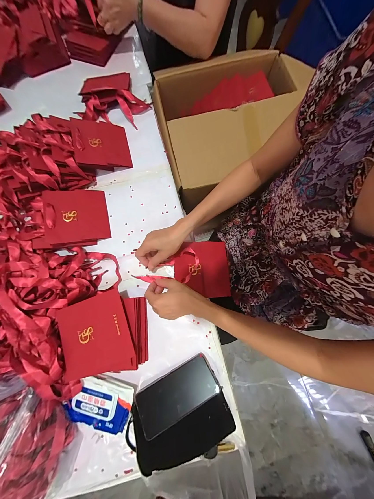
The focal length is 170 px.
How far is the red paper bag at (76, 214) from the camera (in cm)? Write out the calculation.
Edge pixels: (44, 217), (108, 217)
True size ≈ 16.5 cm
Size in pixels = 108 - 44 = 64 px
Depth = focal length · true size / size in pixels = 170 · 16.5 / 64 = 43.8 cm
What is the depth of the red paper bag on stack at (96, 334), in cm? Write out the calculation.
Edge pixels: (98, 291), (111, 371)
True size ≈ 16.8 cm
Size in pixels = √((111 - 98)² + (371 - 291)²) = 81 px
Depth = focal length · true size / size in pixels = 170 · 16.8 / 81 = 35.3 cm
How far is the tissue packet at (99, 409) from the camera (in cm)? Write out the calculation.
Edge pixels: (63, 403), (125, 425)
True size ≈ 14.1 cm
Size in pixels = √((125 - 63)² + (425 - 403)²) = 66 px
Depth = focal length · true size / size in pixels = 170 · 14.1 / 66 = 36.3 cm
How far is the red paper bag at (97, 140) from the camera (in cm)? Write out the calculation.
Edge pixels: (73, 143), (128, 143)
True size ≈ 15.3 cm
Size in pixels = 128 - 73 = 55 px
Depth = focal length · true size / size in pixels = 170 · 15.3 / 55 = 47.3 cm
